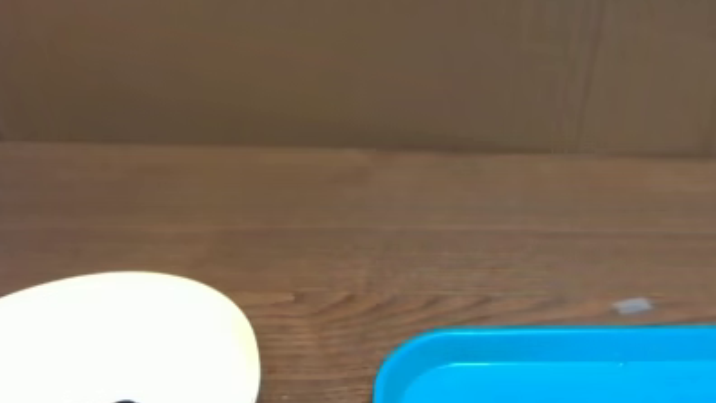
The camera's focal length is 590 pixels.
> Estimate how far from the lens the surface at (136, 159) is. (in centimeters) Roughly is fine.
I'd estimate 61 cm.
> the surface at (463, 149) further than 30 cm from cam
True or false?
True.
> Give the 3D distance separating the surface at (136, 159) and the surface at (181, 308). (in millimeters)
It comes to 297 mm.
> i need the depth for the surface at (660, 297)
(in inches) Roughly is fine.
Its depth is about 15 in.
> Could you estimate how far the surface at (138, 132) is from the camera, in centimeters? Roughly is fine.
Roughly 67 cm.
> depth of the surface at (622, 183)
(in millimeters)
Approximately 537 mm.
